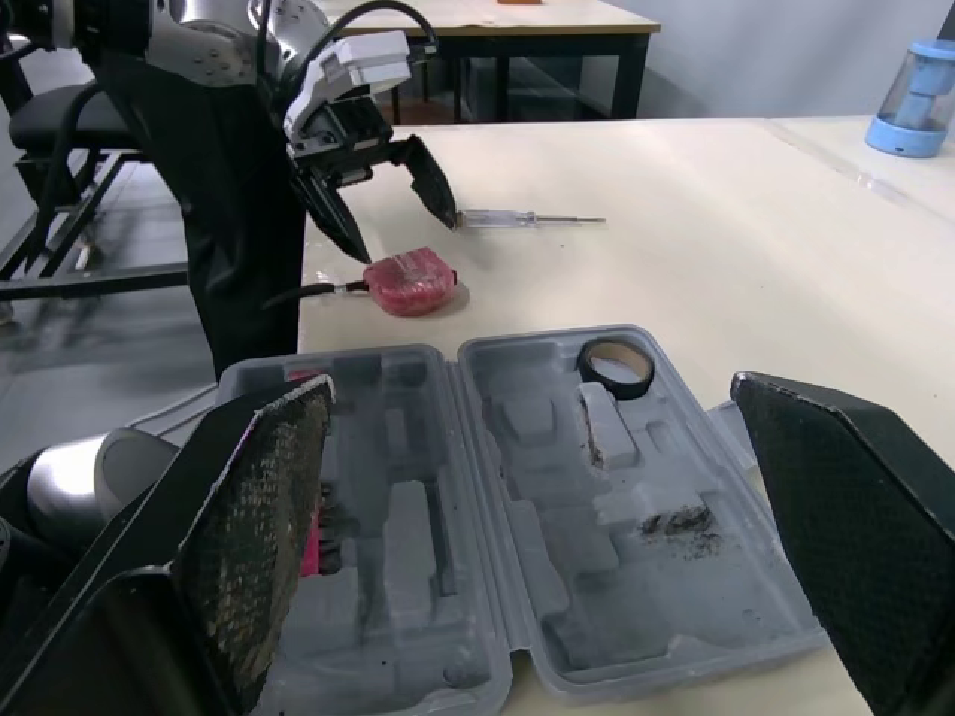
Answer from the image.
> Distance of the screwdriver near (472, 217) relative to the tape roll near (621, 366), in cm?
The distance is about 22cm.
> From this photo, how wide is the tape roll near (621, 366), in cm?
Best guess: 4cm.
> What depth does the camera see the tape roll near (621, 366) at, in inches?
I'd say 13in.
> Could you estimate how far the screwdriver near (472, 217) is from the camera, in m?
I'd say 0.49m.
